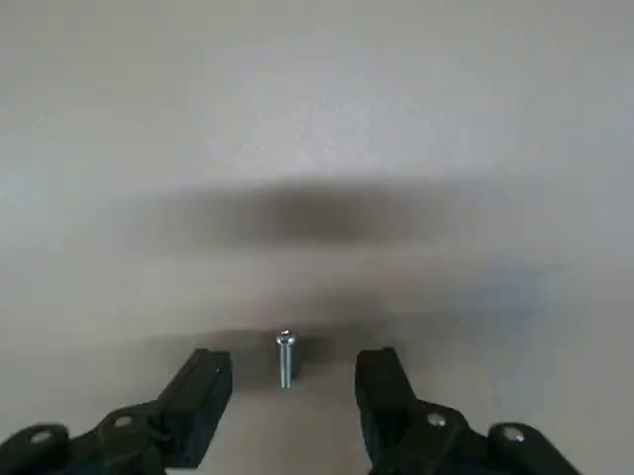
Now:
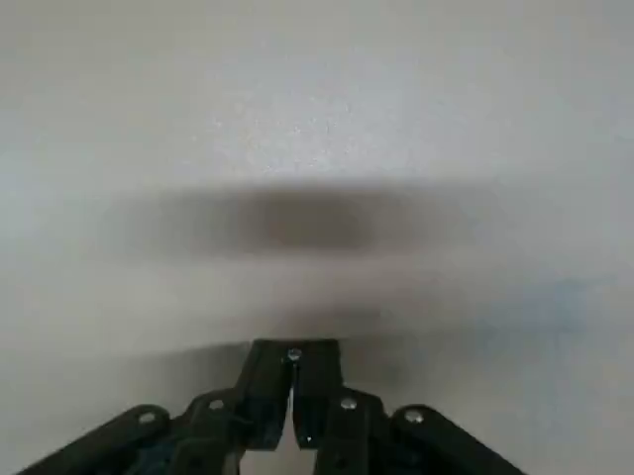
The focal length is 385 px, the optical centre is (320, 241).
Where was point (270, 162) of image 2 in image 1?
[267, 168]
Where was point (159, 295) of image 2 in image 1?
[170, 286]
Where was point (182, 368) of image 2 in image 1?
[191, 351]
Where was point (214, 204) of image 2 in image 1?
[218, 205]
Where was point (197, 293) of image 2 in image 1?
[204, 284]
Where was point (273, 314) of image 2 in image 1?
[272, 302]
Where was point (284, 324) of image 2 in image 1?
[281, 311]
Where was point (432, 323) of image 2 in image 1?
[413, 309]
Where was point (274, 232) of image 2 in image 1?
[272, 229]
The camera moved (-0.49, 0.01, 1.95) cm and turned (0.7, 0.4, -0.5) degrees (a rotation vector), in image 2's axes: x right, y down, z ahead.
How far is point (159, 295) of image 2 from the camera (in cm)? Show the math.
In image 1: (170, 286)
Lens distortion: small
With the camera's turn undone = (170, 286) rotated by (-0.7, -0.4, 0.5) degrees = (166, 290)
Disparity in x = 166 − 159 = 7 px, too small to triangulate
Depth ≈ 15.9 cm
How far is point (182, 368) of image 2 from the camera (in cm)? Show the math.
In image 1: (191, 351)
Lens distortion: small
With the camera's turn undone = (191, 351) rotated by (-0.7, -0.4, 0.5) degrees = (187, 355)
Disparity in y = 355 − 368 = -13 px
Pixels from centre = 355 − 241 = 114 px
Depth = (focal length × move down − pixels from centre × move ahead) / disparity = (385 × 0.01 − 114 × 1.95) / (-13) = (3.85 − 222.3) / (-13) = -218.45 / (-13) = 16.8 cm
